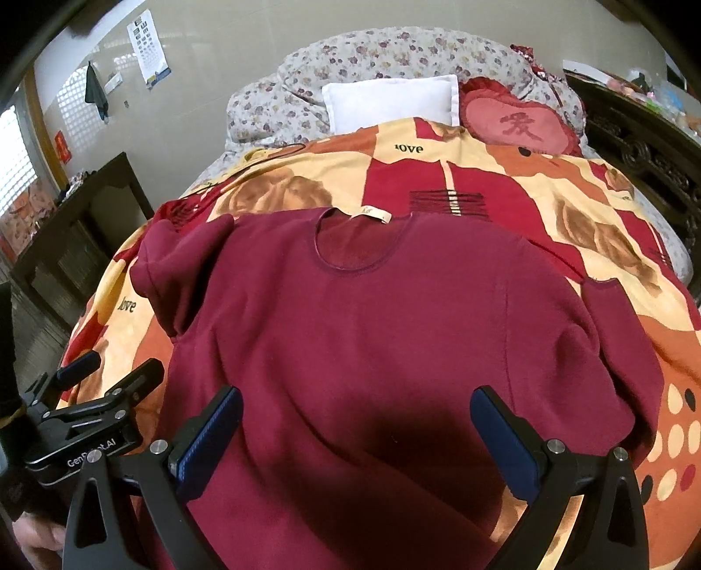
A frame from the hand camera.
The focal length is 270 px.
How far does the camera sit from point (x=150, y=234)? 360 millimeters
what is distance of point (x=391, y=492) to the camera 144 millimeters
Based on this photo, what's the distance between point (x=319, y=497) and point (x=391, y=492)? 48 millimeters
